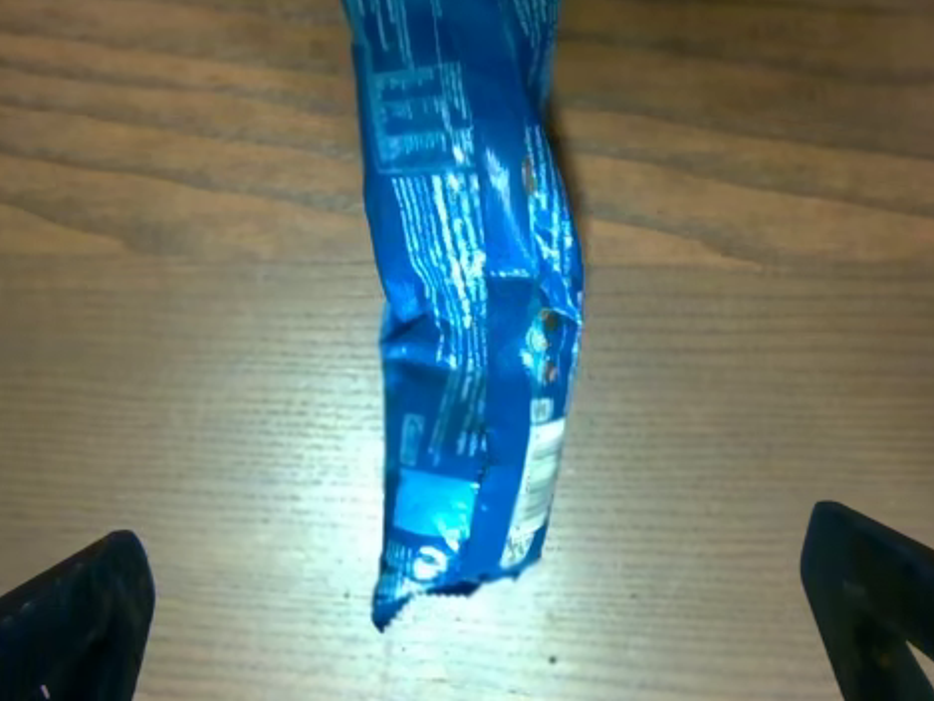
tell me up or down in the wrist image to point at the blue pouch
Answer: up
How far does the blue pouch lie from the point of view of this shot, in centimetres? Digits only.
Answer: 16.2
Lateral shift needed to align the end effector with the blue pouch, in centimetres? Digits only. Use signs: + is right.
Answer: 0.4
